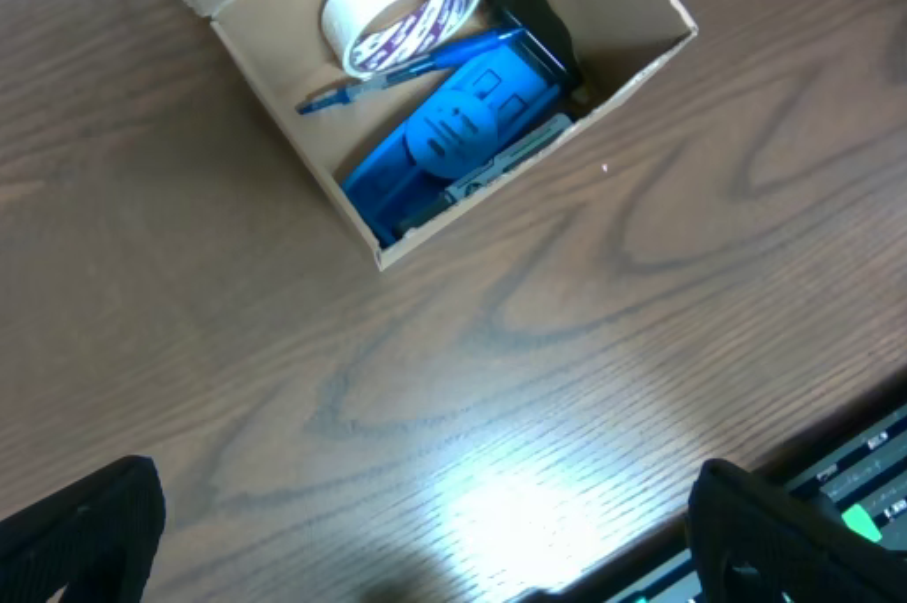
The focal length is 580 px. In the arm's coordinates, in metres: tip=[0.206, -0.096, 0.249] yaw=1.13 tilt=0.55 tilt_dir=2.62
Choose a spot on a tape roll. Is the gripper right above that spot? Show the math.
Tape roll: pixel (406, 39)
Spot straight below the gripper: (397, 381)
Offset right in the picture ≈ 0.001 m
Offset up in the picture ≈ 0.201 m
Picture right, in the arm's axes = (cos(yaw), sin(yaw)) = (cos(1.13), sin(1.13)) = (0.427, 0.904)
Picture up, in the arm's axes = (-sin(yaw), cos(yaw)) = (-0.904, 0.427)
Move = offset right × picture right + offset up × picture up = 0.001 × (0.427, 0.904) + 0.201 × (-0.904, 0.427) = (-0.181, 0.087) m
New position = tip + move = (0.206, -0.096) + (-0.181, 0.087) = (0.025, -0.009) m
Length of the move = √((-0.181)² + 0.087²) = 0.201 m
Lined up (within 0.02 m)? 0.201 ≥ 0.02, so no
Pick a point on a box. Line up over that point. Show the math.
Box: pixel (630, 23)
Spot straight below the gripper: (397, 381)
Offset right in the picture ≈ 0.121 m
Offset up in the picture ≈ 0.195 m
Picture right, in the arm's axes = (cos(yaw), sin(yaw)) = (cos(1.13), sin(1.13)) = (0.427, 0.904)
Picture up, in the arm's axes = (-sin(yaw), cos(yaw)) = (-0.904, 0.427)
Move = offset right × picture right + offset up × picture up = 0.121 × (0.427, 0.904) + 0.195 × (-0.904, 0.427) = (-0.125, 0.193) m
New position = tip + move = (0.206, -0.096) + (-0.125, 0.193) = (0.081, 0.097) m
Length of the move = √((-0.125)² + 0.193²) = 0.230 m
Lined up before the move (within 0.02 m)? 0.230 ≥ 0.02, so no
